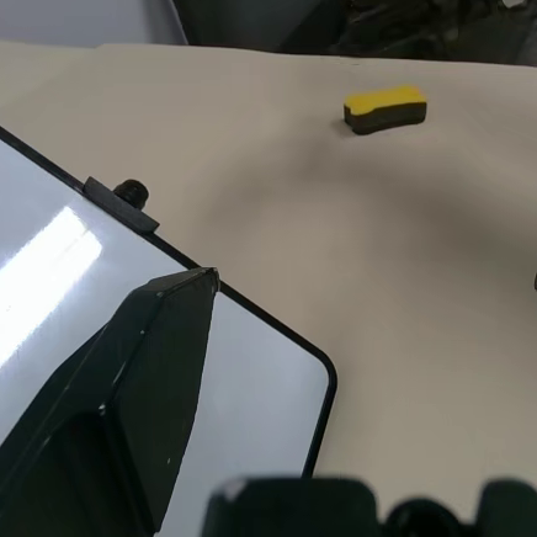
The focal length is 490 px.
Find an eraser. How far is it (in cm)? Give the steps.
Pixel: (387, 109)
Edges: (343, 117), (426, 103)
Size in pixels = sqrt((426 - 343)^2 + (117 - 103)^2) = 84 px
Actual size ≈ 7.7 cm
Depth = focal length * actual size / size in pixels = 490 * 7.7 / 84 = 44.9 cm
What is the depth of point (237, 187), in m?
0.377
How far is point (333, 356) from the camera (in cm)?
25.9
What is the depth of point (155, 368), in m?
0.070
